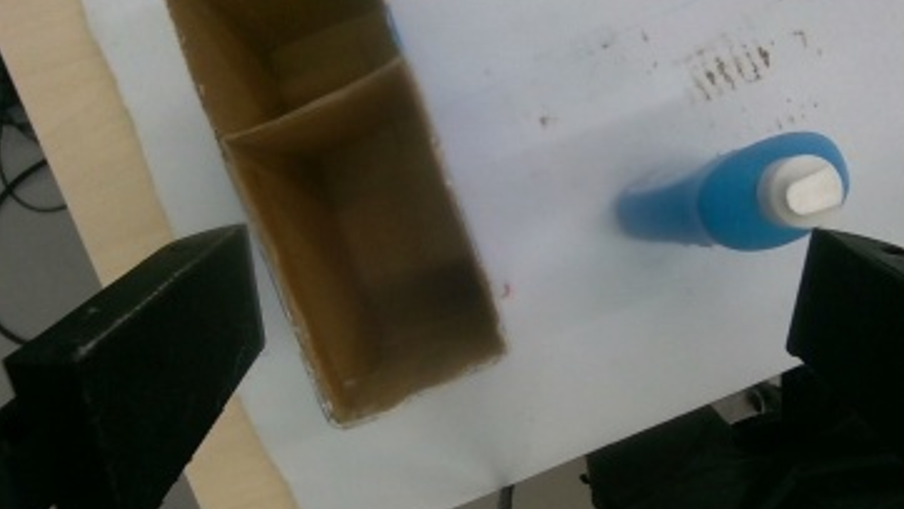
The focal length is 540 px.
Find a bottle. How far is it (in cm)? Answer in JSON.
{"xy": [767, 190], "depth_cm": 24.2}
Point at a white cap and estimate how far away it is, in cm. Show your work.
Position in the image: (802, 185)
Edges: (800, 155), (800, 225)
Size in the image = 225 - 155 = 70 px
Real size ≈ 3.2 cm
Depth = focal length × real size / size in the image = 540 × 3.2 / 70 = 24.7 cm
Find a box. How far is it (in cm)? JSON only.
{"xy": [303, 76], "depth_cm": 41.5}
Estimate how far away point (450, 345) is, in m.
0.315
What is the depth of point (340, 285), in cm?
36.1
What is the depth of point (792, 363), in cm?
42.6
